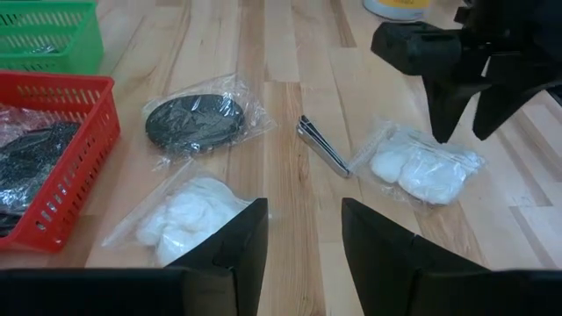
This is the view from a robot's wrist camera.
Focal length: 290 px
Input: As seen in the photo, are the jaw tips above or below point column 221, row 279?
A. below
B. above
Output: B. above
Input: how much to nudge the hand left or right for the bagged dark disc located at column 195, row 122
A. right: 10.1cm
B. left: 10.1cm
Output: B. left: 10.1cm
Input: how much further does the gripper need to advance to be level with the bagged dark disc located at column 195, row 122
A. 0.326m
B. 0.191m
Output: B. 0.191m
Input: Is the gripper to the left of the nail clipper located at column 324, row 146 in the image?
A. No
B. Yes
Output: B. Yes
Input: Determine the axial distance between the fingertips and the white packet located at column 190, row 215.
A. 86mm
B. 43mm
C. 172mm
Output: A. 86mm
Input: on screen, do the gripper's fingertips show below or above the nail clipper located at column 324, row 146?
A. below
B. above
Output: A. below
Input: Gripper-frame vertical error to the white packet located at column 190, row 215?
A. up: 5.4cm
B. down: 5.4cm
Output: B. down: 5.4cm
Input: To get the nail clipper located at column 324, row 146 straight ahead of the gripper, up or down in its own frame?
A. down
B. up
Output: A. down
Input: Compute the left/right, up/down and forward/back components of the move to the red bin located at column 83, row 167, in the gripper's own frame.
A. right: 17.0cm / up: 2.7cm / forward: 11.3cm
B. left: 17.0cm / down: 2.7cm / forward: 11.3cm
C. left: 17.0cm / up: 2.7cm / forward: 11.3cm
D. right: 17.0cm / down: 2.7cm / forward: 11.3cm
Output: B. left: 17.0cm / down: 2.7cm / forward: 11.3cm
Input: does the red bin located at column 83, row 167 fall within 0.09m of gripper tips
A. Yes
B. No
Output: B. No
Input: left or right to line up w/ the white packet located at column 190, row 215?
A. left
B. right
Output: A. left
